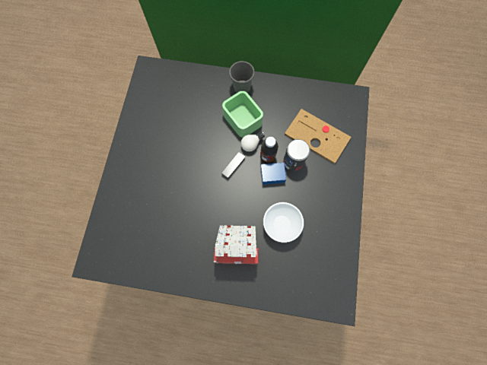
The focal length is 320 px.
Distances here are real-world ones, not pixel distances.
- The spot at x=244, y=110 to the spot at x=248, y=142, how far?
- 159 mm
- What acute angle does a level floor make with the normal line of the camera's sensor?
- 74°
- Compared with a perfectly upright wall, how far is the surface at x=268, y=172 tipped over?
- 90°
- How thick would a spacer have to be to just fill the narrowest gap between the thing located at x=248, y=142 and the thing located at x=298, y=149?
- 92 mm
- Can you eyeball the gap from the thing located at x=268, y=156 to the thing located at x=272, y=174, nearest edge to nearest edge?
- 12 mm
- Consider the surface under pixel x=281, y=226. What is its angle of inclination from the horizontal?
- 0°
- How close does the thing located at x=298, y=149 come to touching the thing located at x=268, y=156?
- 27 mm
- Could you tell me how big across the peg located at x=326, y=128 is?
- 25 mm
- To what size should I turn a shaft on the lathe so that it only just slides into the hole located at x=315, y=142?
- 37 mm
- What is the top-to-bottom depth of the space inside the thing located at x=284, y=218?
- 46 mm
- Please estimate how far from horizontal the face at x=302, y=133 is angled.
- 0°
